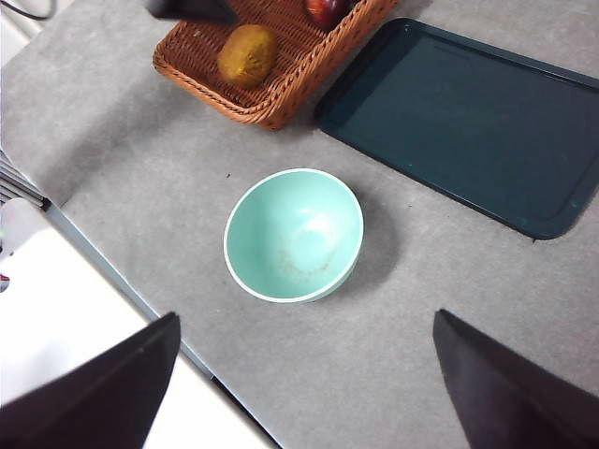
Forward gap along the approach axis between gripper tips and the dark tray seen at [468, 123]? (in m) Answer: 0.301 m
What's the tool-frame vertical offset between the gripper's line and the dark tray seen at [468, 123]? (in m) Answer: 0.016 m up
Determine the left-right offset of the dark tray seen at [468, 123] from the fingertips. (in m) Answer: 0.151 m to the right
